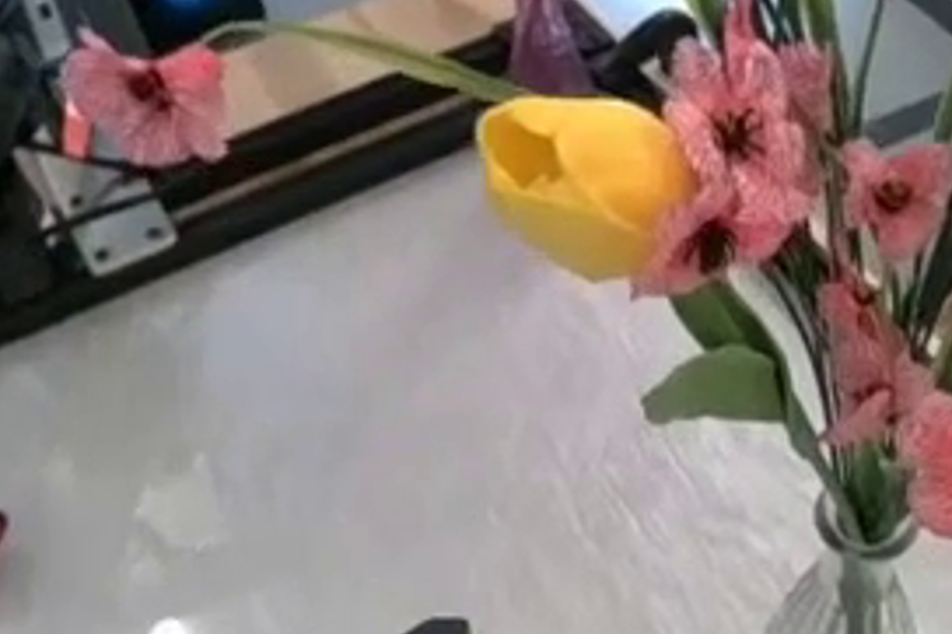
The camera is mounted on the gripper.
Placing a thin print of this photo face up on a lightbox and looking down, which side would the blossom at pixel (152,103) appear on: left or right?
A: right
B: left
Answer: B
Does reaching the blossom with the camera take a longer move than reaching the purple vase?
A: yes
B: no
Answer: B
Trimming the picture from its left side, which would disappear sooner: the blossom or the purple vase?
A: the purple vase
B: the blossom
Answer: B
Would the purple vase take up more of the picture if it were relocated to the yellow bud flower at pixel (589,176)'s position?
A: no
B: yes
Answer: B
